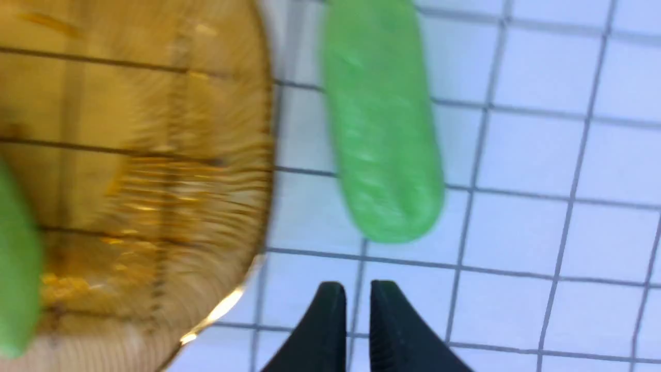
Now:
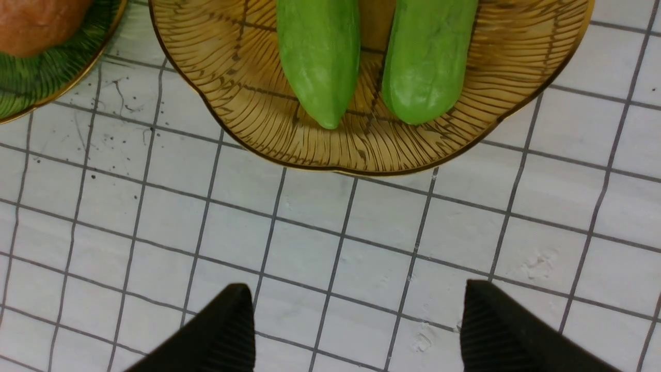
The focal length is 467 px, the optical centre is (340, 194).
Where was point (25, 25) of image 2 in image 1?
out of view
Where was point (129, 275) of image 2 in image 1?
out of view
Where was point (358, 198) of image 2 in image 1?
out of view
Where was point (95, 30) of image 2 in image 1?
out of view
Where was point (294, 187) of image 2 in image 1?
out of view
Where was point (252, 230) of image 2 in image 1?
out of view
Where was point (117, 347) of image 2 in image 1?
out of view
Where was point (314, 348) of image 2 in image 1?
out of view
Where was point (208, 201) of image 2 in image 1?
out of view
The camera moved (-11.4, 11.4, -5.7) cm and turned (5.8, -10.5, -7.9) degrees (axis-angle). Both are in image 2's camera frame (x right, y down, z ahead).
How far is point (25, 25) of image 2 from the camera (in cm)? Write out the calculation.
Same point in image 1: out of view, so can't triangulate
Depth by eye ≈ 27.9 cm
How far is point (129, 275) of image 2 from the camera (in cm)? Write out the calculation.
Same point in image 1: out of view, so can't triangulate
Depth by eye ≈ 33.8 cm
